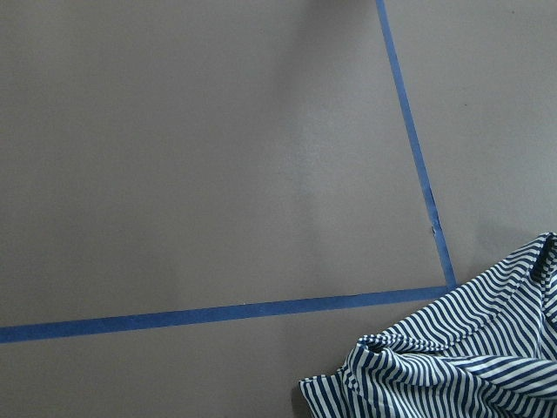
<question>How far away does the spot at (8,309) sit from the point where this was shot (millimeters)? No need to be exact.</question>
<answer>261 mm from the camera.</answer>
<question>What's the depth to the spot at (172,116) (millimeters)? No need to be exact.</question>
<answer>About 335 mm.</answer>
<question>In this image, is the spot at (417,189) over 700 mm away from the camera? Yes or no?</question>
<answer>no</answer>
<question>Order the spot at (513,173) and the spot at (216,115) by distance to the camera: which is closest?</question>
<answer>Going with the spot at (216,115).</answer>
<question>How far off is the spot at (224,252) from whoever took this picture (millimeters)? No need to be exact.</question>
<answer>The depth is 308 mm.</answer>
